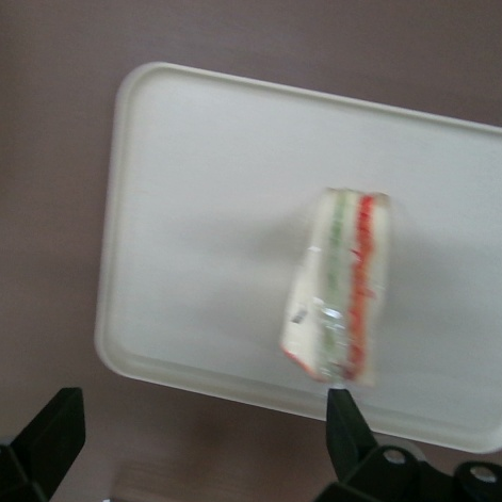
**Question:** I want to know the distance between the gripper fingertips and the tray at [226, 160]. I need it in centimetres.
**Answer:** The gap is 20.5 centimetres.

